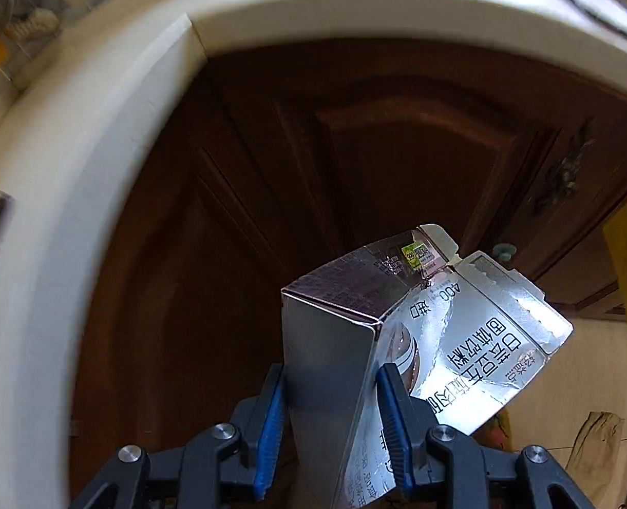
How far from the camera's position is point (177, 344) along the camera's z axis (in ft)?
0.809

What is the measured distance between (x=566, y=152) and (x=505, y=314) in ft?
0.603

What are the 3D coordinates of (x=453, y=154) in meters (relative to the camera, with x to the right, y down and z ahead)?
(0.135, -0.102, 0.280)

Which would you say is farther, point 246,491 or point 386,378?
point 386,378

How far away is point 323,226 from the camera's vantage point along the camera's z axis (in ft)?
1.593

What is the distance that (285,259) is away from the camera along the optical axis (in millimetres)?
528

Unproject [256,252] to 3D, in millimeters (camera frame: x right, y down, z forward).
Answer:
(-75, -3, 413)

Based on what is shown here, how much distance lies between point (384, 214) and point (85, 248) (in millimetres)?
359

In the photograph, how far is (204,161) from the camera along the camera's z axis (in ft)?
0.869

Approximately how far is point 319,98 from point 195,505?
0.936 feet

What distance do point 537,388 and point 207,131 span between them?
90.7 cm

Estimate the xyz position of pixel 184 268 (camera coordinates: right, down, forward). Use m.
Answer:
(-0.111, 0.010, 0.257)

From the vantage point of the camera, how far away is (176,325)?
24.8 centimetres

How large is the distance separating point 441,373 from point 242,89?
26.8 centimetres

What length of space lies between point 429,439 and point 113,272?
0.186 meters

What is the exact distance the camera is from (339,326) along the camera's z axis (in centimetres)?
9.1

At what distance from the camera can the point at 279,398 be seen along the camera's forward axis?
9.6 centimetres

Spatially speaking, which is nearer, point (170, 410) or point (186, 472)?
point (186, 472)

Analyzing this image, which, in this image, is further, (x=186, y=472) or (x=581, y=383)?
(x=581, y=383)

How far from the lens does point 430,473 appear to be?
5.8 centimetres

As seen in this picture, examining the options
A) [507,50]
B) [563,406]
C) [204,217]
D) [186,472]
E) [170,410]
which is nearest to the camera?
[186,472]

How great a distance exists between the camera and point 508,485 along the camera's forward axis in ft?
0.169

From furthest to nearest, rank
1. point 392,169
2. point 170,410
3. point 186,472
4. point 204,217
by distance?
point 392,169 → point 204,217 → point 170,410 → point 186,472
